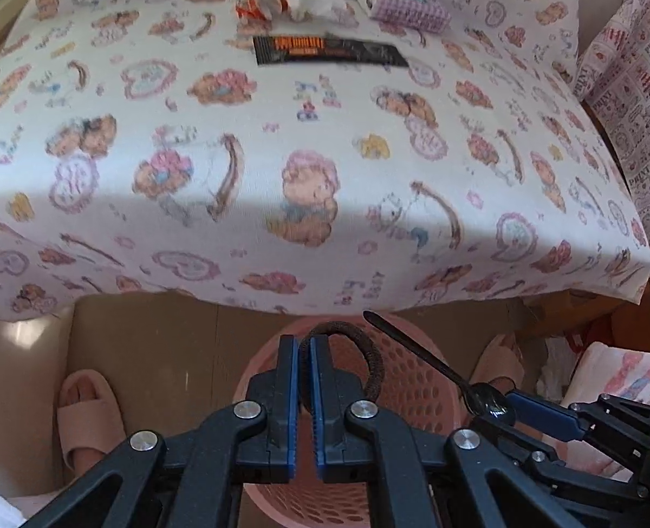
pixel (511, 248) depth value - 15cm.
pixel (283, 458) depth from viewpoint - 6cm.
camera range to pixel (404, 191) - 14cm.
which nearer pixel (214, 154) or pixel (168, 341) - Pixel (214, 154).
